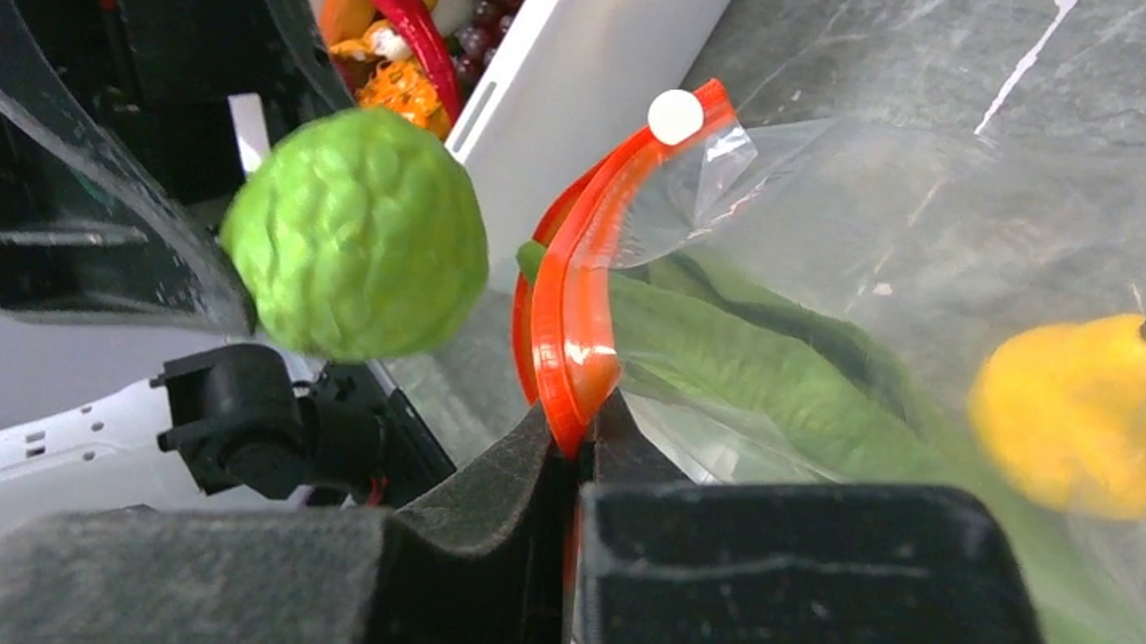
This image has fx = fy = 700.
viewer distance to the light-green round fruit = 7 inches
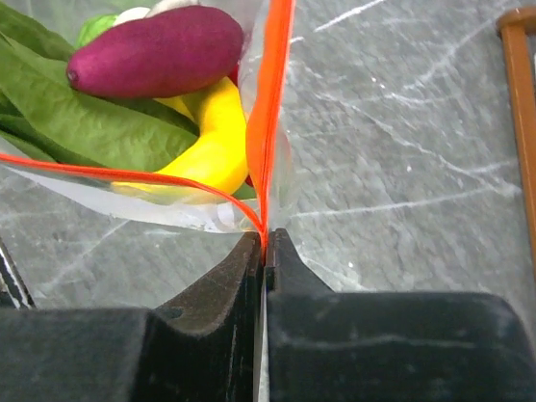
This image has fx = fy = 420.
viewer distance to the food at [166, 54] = 8 inches
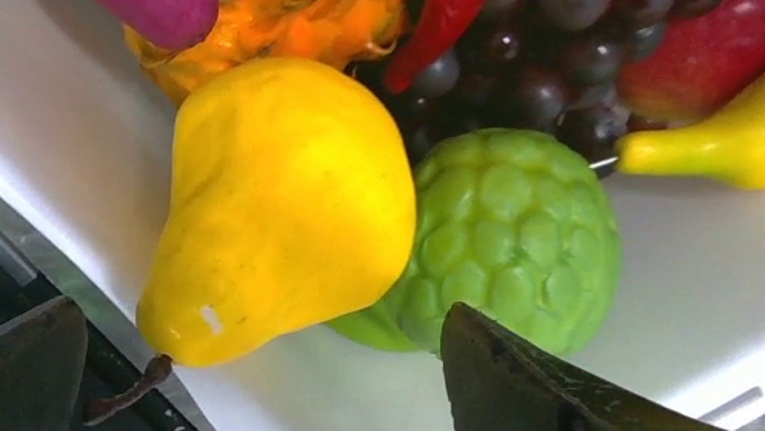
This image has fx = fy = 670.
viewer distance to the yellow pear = 6 inches
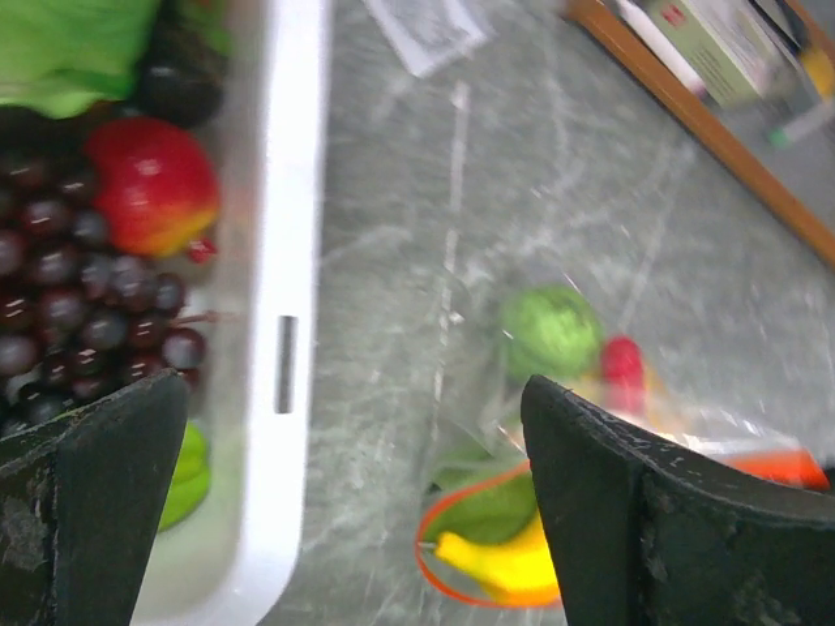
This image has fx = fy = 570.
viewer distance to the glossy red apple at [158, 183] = 11 inches
